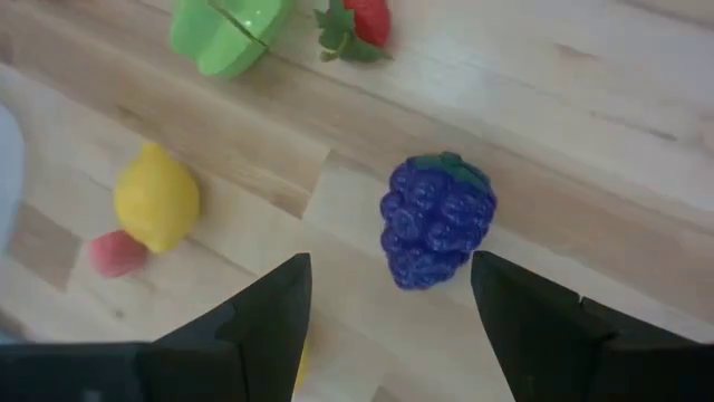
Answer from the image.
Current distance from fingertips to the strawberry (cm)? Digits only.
11.3
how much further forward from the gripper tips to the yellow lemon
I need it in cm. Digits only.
8.3
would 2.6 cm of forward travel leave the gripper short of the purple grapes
yep
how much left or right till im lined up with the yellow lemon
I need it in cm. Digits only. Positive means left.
11.8
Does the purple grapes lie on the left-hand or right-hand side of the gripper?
right
